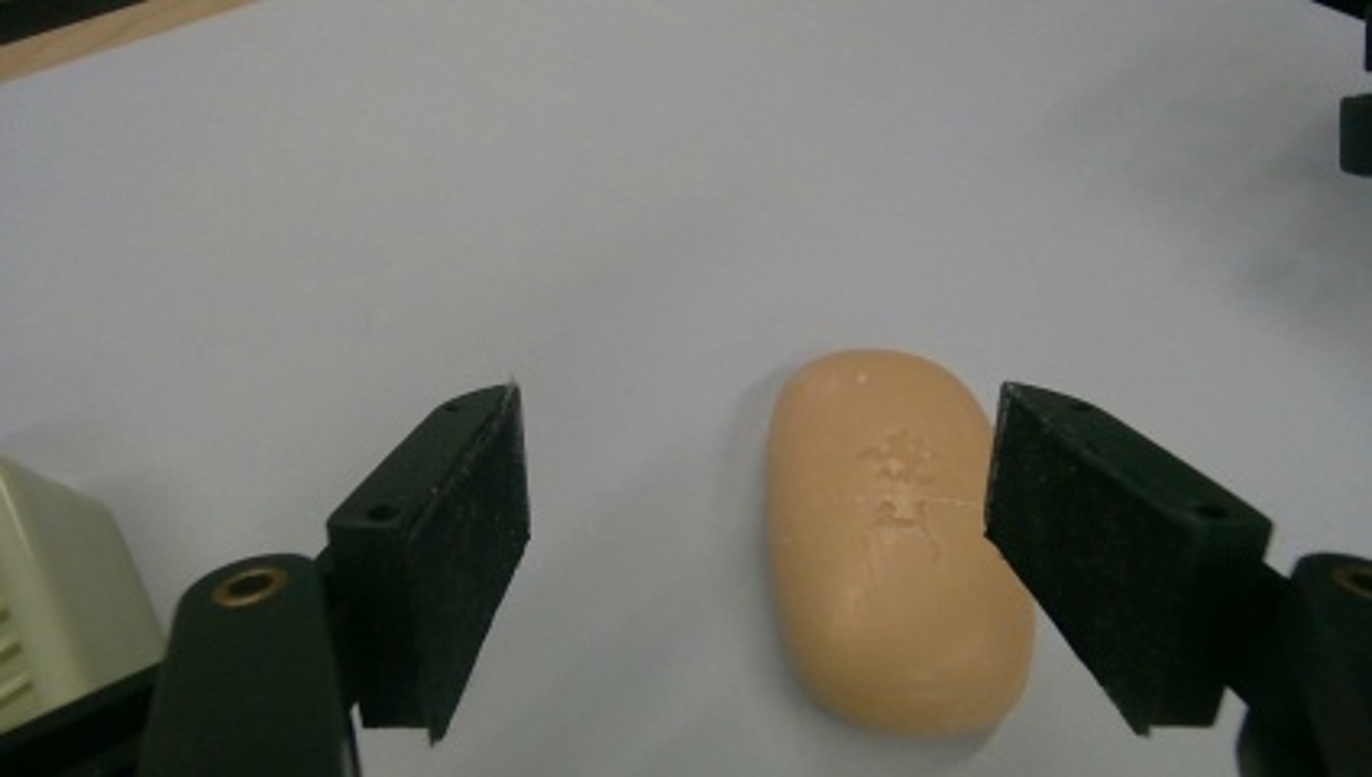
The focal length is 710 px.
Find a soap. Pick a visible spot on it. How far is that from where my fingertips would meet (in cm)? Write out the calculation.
Where the fingertips would meet: at (746, 435), depth ≈ 11.4 cm
Soap: at (897, 539), depth ≈ 14.4 cm
Ahead = object depth - fingertip depth = 14.4 - 11.4 = 3.0 cm
Right of the fingertips ≈ 3.4 cm
Down from the fingertips ≈ 2.3 cm
Distance = √(ahead² + right² + down²) = √(3.0² + 3.4² + 2.3²) = 5.1 cm
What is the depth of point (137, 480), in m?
0.178
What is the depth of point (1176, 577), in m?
0.067
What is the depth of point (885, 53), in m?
0.283
